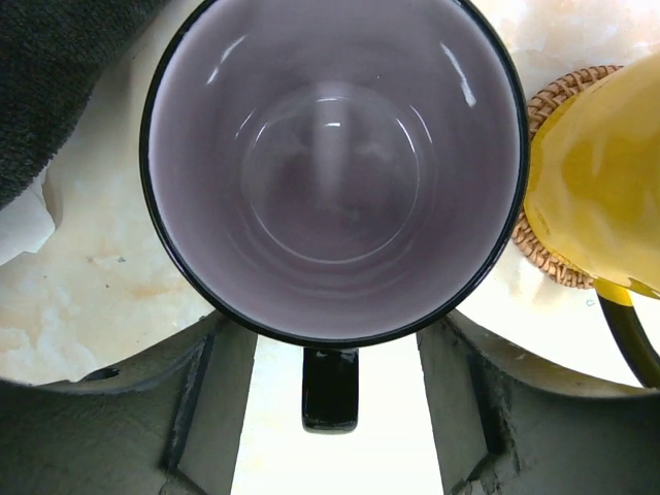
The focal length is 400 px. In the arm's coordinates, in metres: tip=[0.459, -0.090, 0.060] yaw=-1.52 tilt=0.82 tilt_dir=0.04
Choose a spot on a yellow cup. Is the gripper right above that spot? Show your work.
Yellow cup: at (592, 201)
Spot straight below the gripper: (337, 300)
Offset right in the image ≈ 0.079 m
Offset up in the image ≈ 0.035 m
Image right, in the arm's axes = (cos(yaw), sin(yaw)) = (cos(-1.52), sin(-1.52)) = (0.051, -0.999)
Image up, in the arm's axes = (-sin(yaw), cos(yaw)) = (0.999, 0.051)
Move = offset right × image right + offset up × image up = 0.079 × (0.051, -0.999) + 0.035 × (0.999, 0.051) = (0.039, -0.077) m
Goal = tip + move = (0.459, -0.090) + (0.039, -0.077) = (0.498, -0.167) m
Length of the move = √(0.039² + (-0.077)²) = 0.086 m
Lined up (within 0.02 m)? 0.086 ≥ 0.02, so no
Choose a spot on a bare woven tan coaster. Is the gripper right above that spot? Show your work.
Bare woven tan coaster: at (558, 92)
Spot straight below the gripper: (337, 300)
Offset right in the image ≈ 0.098 m
Offset up in the image ≈ 0.086 m
Image right, in the arm's axes = (cos(yaw), sin(yaw)) = (cos(-1.52), sin(-1.52)) = (0.051, -0.999)
Image up, in the arm's axes = (-sin(yaw), cos(yaw)) = (0.999, 0.051)
Move = offset right × image right + offset up × image up = 0.098 × (0.051, -0.999) + 0.086 × (0.999, 0.051) = (0.091, -0.094) m
Goal = tip + move = (0.459, -0.090) + (0.091, -0.094) = (0.550, -0.184) m
Length of the move = √(0.091² + (-0.094)²) = 0.131 m
Lined up (within 0.02 m)? 0.131 ≥ 0.02, so no
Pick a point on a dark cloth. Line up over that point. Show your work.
Dark cloth: at (58, 43)
Spot straight below the gripper: (337, 300)
Offset right in the image ≈ -0.079 m
Offset up in the image ≈ 0.079 m
Image right, in the arm's axes = (cos(yaw), sin(yaw)) = (cos(-1.52), sin(-1.52)) = (0.051, -0.999)
Image up, in the arm's axes = (-sin(yaw), cos(yaw)) = (0.999, 0.051)
Move = offset right × image right + offset up × image up = -0.079 × (0.051, -0.999) + 0.079 × (0.999, 0.051) = (0.075, 0.083) m
Goal = tip + move = (0.459, -0.090) + (0.075, 0.083) = (0.534, -0.007) m
Length of the move = √(0.075² + 0.083²) = 0.112 m
Lined up already (within 0.02 m)? 0.112 ≥ 0.02, so no
